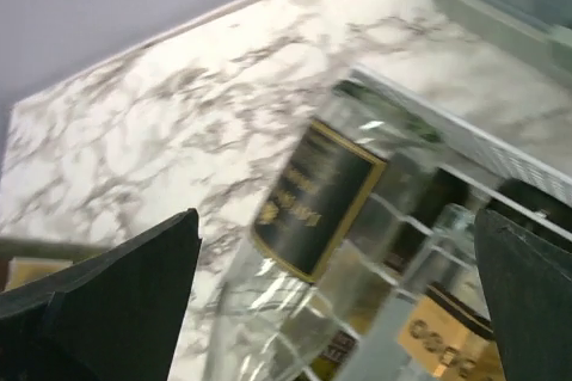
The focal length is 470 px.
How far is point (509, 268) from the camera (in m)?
0.115
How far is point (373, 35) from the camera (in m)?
0.498
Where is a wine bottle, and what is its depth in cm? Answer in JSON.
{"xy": [356, 174], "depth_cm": 24.9}
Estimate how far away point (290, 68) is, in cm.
53.7
